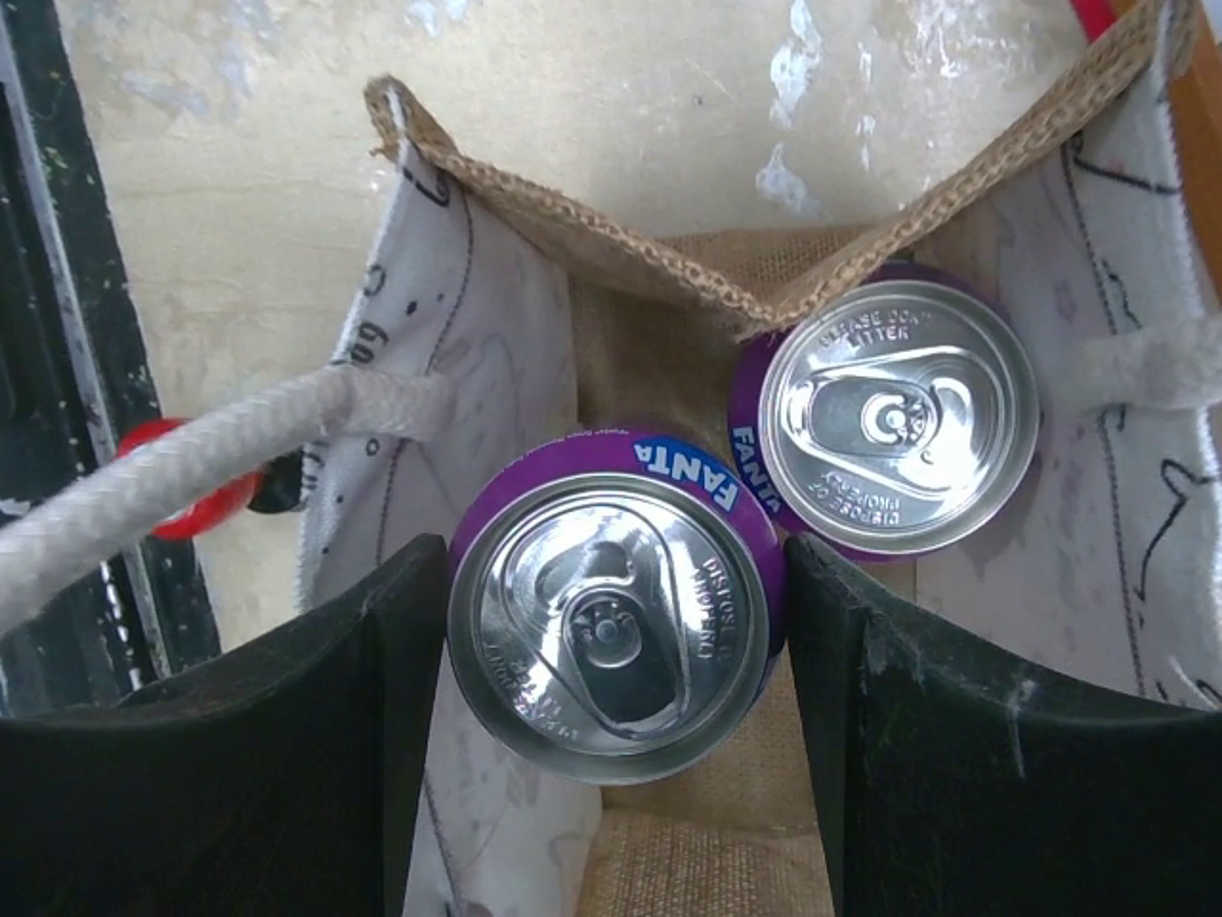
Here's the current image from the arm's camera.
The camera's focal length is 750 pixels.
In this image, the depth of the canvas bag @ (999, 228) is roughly 147 mm.
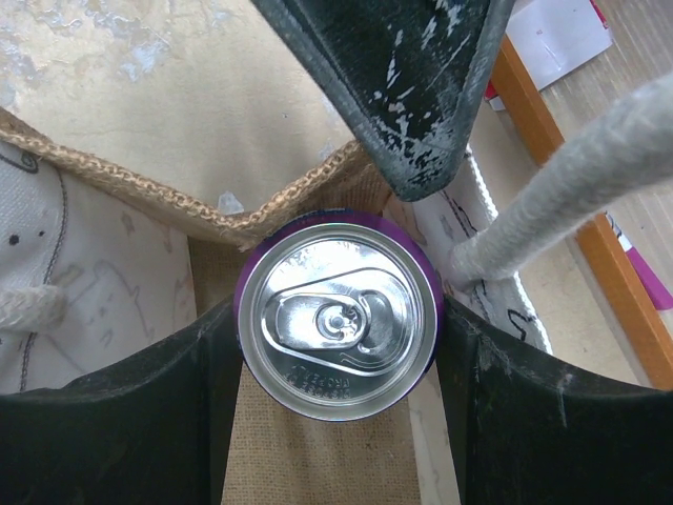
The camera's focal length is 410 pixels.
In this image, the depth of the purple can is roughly 111 mm.
